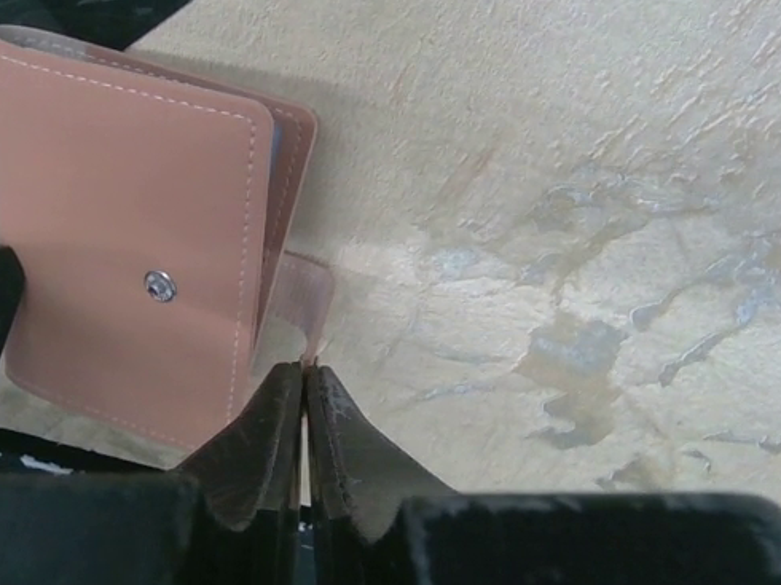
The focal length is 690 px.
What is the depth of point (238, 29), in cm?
16.1
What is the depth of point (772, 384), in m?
0.190
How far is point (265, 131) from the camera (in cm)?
15.0
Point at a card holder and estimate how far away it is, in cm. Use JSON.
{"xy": [149, 158], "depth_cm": 15.8}
